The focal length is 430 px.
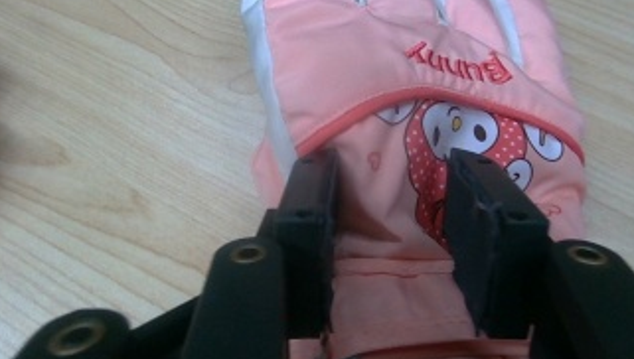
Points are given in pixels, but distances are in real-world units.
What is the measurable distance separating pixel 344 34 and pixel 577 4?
0.123m

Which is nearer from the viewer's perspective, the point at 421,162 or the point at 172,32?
the point at 421,162

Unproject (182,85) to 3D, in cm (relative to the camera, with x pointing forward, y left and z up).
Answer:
(16.5, 5.0, 3.5)

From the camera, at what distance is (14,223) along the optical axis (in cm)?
14.6

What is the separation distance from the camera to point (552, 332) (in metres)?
0.065

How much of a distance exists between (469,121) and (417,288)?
0.144 feet

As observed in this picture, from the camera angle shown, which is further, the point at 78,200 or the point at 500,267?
the point at 78,200

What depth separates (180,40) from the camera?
0.174 meters

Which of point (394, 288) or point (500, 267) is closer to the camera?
point (500, 267)

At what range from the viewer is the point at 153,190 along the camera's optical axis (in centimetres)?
14.7

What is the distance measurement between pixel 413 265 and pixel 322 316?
1.16 inches

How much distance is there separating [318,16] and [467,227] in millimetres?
66

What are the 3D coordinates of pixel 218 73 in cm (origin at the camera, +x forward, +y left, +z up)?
(16.6, 3.7, 4.0)

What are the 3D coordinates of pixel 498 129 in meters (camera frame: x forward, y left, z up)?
(0.107, -0.047, 0.013)

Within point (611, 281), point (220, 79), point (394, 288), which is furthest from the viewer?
point (220, 79)

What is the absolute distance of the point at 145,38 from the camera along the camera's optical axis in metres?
0.176

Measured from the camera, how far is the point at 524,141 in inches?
4.19

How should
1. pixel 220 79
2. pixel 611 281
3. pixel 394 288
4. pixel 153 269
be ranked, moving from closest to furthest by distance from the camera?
pixel 611 281 < pixel 394 288 < pixel 153 269 < pixel 220 79

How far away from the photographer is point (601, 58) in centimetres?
15.6

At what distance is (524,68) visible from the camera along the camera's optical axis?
124 millimetres

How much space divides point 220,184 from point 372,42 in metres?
0.071

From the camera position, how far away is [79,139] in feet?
0.519

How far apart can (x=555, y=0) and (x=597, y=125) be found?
60 millimetres
